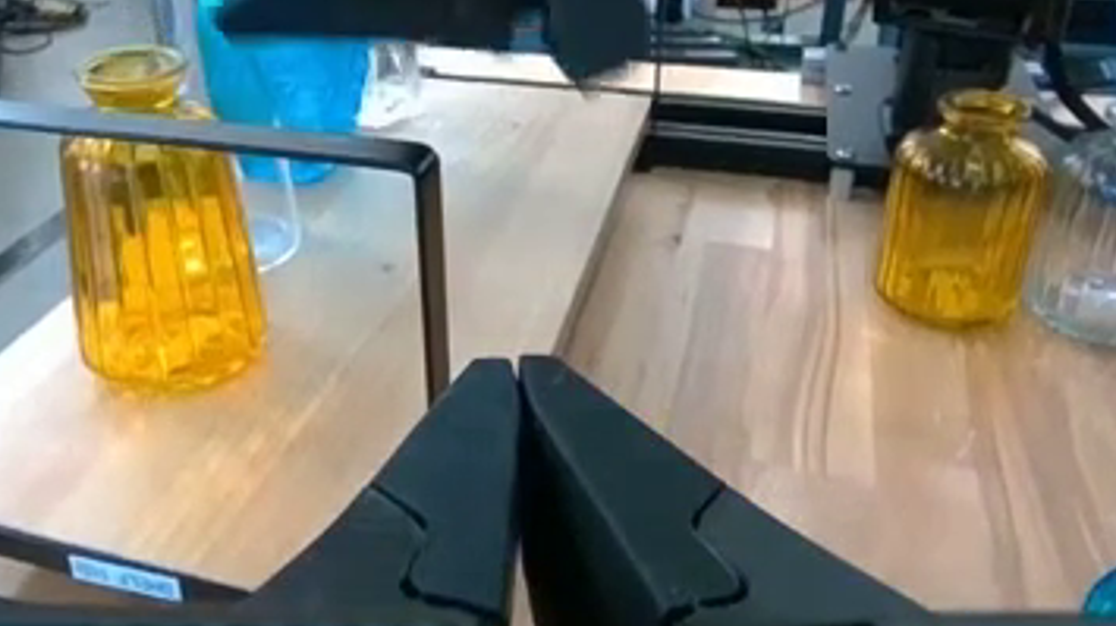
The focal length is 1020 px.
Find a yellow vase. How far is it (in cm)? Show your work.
Position in the image: (966, 190)
Opposite edges: (940, 322), (985, 93)
Span in the image = √((985 - 940)² + (322 - 93)²) = 233 px
Physical span ≈ 10.2 cm
Depth = focal length · physical span / span in the image = 1020 · 10.2 / 233 = 44.7 cm
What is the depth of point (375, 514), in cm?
7.0
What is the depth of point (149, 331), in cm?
35.0
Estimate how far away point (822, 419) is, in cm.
40.2
